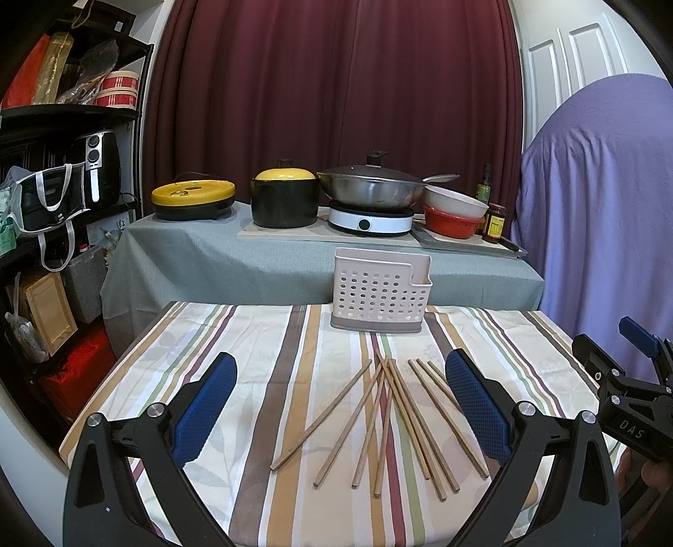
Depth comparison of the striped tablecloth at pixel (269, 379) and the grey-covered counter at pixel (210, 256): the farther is the grey-covered counter.
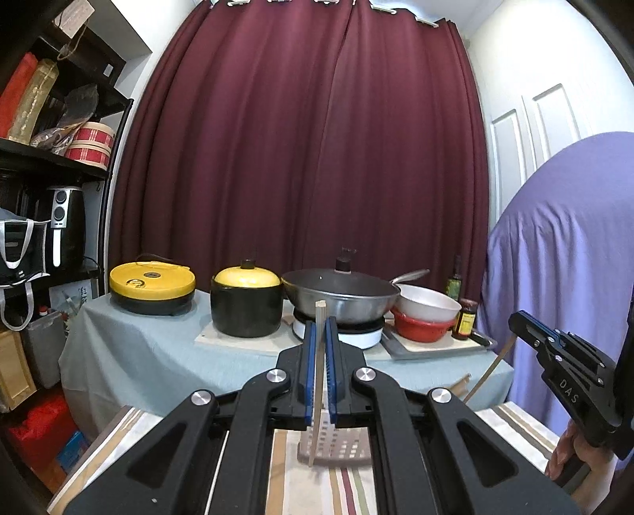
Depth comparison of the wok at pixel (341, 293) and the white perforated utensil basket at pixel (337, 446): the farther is the wok.
